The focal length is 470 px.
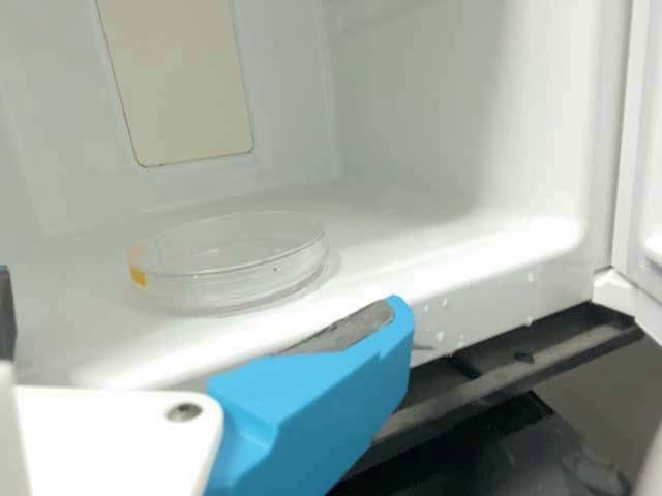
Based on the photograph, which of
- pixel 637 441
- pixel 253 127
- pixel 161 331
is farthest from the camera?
pixel 253 127

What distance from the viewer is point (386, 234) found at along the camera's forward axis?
0.891ft

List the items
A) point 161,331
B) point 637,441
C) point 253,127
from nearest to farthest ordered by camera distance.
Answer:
point 161,331, point 637,441, point 253,127

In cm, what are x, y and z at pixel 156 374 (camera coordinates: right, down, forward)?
(-5.9, 4.3, 16.0)

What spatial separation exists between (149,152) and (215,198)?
0.215 ft

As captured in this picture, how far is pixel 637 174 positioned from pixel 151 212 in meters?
0.346

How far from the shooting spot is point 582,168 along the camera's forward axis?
218 millimetres

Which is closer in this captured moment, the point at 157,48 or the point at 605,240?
the point at 605,240

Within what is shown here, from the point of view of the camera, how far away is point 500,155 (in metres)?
0.265

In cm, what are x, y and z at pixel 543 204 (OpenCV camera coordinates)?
(11.0, -2.2, 24.3)

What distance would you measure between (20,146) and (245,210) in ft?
0.569

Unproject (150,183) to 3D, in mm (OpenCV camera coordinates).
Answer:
(-152, -54, 395)

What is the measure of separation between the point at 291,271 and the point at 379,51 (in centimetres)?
23.2

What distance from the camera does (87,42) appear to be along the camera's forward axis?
1.155ft

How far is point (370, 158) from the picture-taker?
1.328ft

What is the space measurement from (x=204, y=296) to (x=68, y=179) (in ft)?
0.827

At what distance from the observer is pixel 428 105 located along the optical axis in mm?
317

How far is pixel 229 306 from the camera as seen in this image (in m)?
0.191

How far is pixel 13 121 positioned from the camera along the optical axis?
34.7 centimetres

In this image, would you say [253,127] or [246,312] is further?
[253,127]

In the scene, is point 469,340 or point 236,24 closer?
point 469,340

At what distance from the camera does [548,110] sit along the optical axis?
227mm

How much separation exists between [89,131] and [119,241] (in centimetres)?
10.5
